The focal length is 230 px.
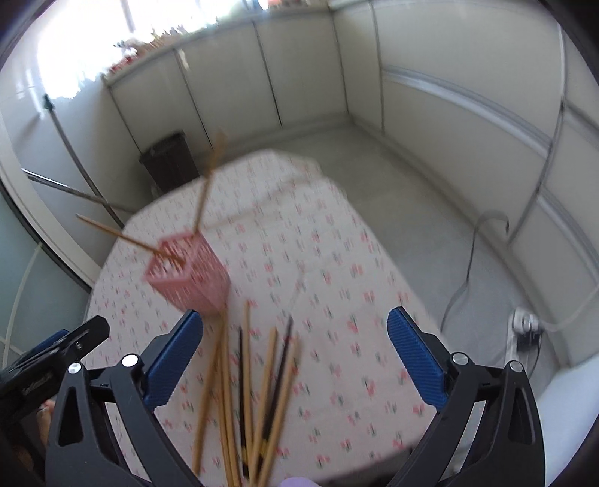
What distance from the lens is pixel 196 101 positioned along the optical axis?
36.59 inches

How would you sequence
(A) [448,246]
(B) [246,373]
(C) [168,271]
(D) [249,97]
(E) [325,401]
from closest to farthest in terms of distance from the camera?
(E) [325,401], (B) [246,373], (C) [168,271], (A) [448,246], (D) [249,97]

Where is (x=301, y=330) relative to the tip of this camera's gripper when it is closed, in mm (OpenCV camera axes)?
(6, 66, 143)

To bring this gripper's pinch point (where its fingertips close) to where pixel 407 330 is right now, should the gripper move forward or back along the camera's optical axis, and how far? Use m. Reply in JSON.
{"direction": "back", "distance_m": 0.042}

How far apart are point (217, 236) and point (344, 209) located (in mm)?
235

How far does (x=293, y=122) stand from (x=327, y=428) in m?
1.34

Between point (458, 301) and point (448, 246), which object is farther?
point (448, 246)

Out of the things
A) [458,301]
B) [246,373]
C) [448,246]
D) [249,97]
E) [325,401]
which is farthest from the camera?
[249,97]

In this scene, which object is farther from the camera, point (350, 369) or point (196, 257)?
point (196, 257)

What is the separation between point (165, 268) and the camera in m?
0.27

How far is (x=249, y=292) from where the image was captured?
323 millimetres

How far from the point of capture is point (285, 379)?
235mm

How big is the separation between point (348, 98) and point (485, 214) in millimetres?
986

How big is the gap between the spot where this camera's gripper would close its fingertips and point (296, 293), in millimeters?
181

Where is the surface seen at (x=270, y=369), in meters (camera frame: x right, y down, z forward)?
(-0.029, 0.143, 0.243)

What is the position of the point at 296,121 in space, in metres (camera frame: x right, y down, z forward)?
(0.006, -0.716, 1.179)

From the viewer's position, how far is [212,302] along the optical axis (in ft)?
0.91

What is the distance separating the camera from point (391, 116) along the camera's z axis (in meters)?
0.80

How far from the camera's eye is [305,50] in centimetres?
86.2

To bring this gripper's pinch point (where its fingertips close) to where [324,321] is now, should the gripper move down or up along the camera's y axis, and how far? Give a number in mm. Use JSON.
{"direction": "down", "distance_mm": 55}

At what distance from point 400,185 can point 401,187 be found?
0.056ft

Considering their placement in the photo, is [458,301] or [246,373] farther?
[458,301]

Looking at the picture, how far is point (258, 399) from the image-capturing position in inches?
8.84

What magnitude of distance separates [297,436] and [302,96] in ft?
4.43

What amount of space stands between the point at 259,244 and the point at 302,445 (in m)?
0.30

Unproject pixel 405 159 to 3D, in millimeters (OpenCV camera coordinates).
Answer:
(492, -394, 900)

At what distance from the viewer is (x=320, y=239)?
0.36 m
